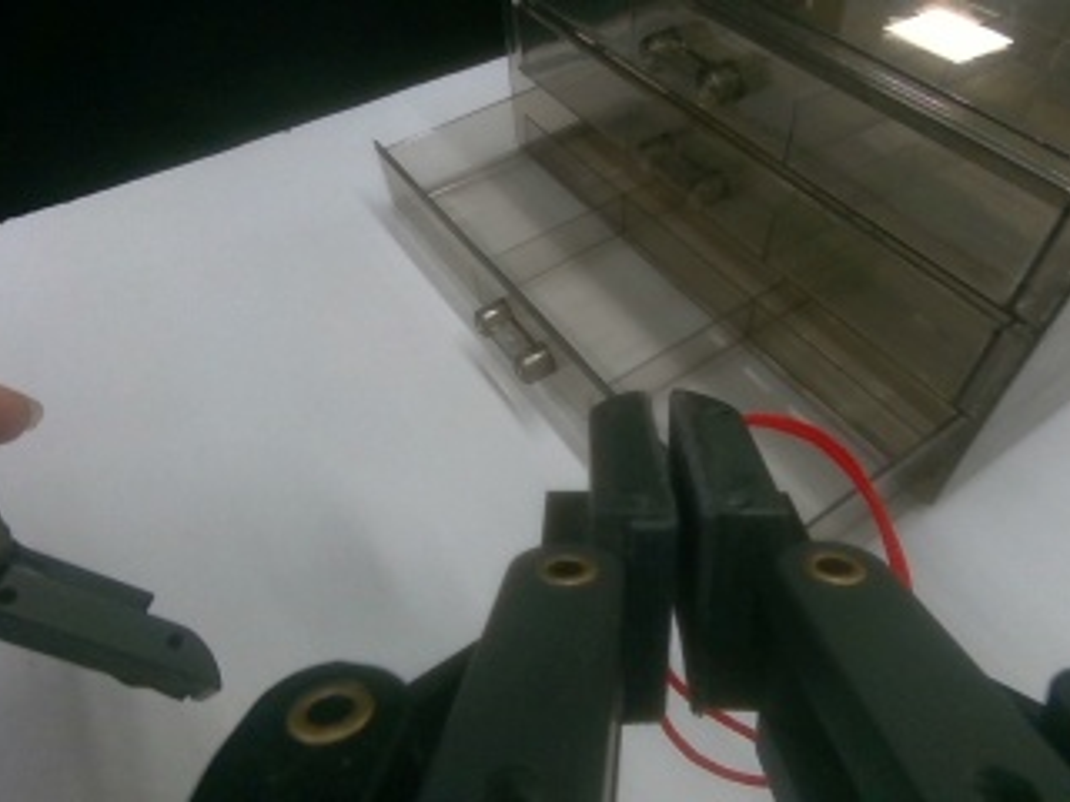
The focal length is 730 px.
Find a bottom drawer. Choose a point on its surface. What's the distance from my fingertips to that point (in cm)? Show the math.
Where the fingertips would meet: pixel (648, 443), depth ≈ 11.2 cm
Bottom drawer: pixel (603, 295), depth ≈ 27.3 cm
Ahead = object depth - fingertip depth = 27.3 - 11.2 = 16.1 cm
Right of the fingertips ≈ -0.4 cm
Down from the fingertips ≈ -4.6 cm
Total distance = √(ahead² + right² + down²) = √(16.1² + (-0.4)² + (-4.6)²) = 16.7 cm
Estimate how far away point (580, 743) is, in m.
0.050
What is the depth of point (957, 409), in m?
0.189
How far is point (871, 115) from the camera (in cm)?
16.9
